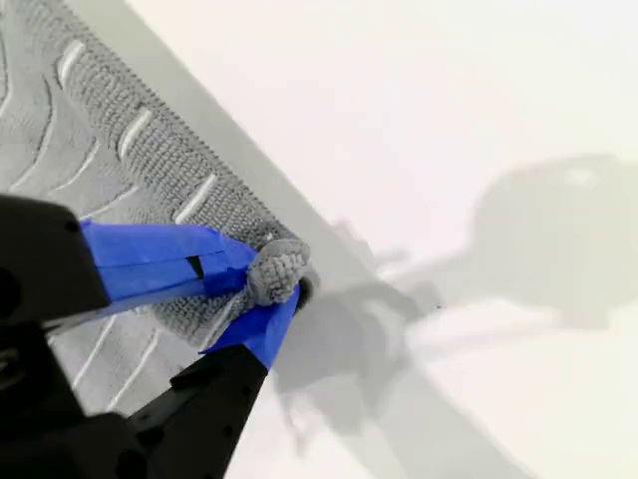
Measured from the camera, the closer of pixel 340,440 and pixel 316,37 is pixel 316,37.
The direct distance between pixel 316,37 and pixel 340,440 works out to 0.18 meters.
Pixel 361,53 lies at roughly 0.15 meters from the camera.
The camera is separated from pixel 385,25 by 0.14 meters.
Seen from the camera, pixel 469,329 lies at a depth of 0.17 meters.
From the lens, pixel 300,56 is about 0.15 meters away.
